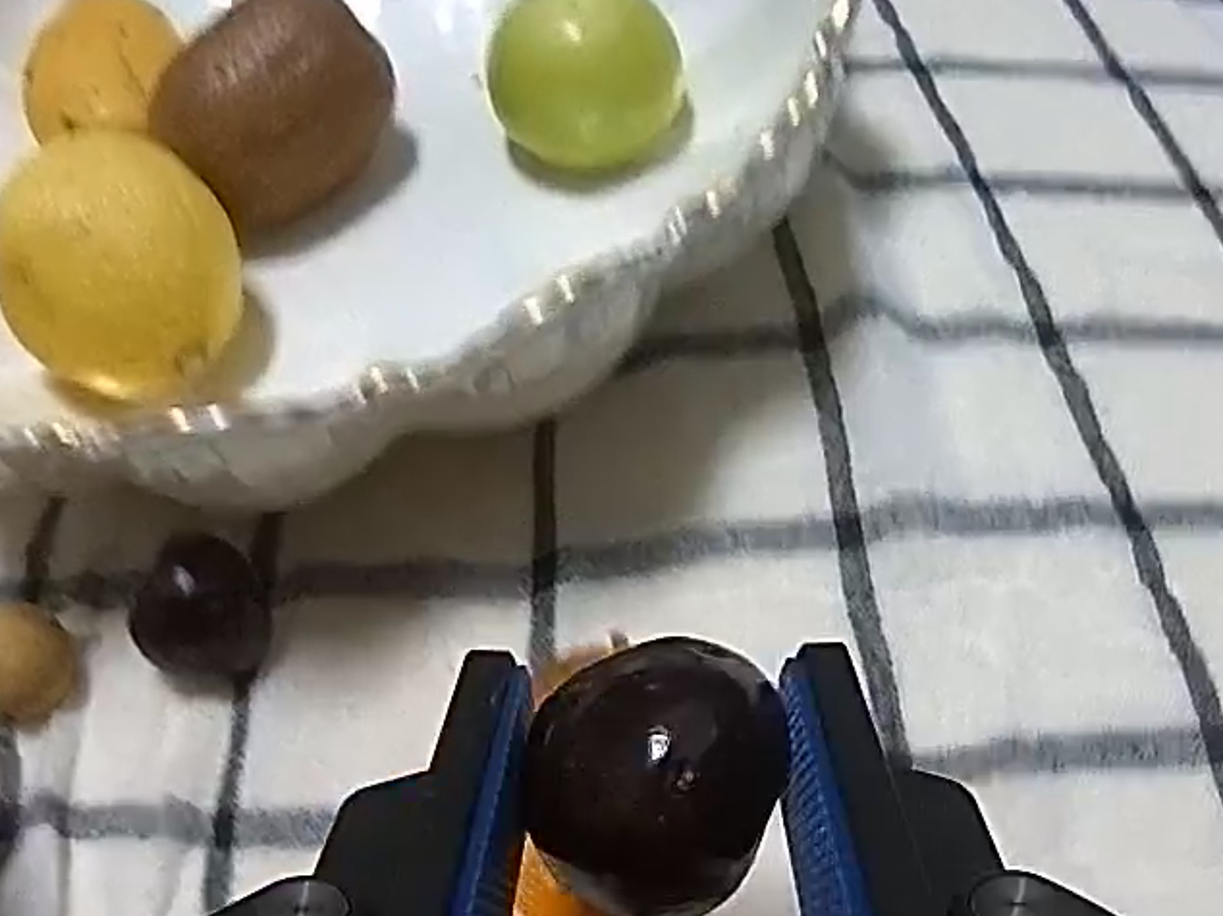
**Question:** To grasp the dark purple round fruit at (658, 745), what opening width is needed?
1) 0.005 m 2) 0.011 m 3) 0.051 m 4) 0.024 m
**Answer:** 4

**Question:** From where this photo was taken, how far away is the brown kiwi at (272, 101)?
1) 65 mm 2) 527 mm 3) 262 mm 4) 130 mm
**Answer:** 3

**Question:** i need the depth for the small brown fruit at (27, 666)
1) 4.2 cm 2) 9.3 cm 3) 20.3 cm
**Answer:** 3

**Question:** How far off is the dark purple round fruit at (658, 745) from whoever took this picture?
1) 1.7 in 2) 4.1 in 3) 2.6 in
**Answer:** 2

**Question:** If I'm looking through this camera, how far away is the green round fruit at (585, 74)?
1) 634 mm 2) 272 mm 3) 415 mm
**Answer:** 2

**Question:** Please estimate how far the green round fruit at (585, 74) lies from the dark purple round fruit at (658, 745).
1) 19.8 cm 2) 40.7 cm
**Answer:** 1

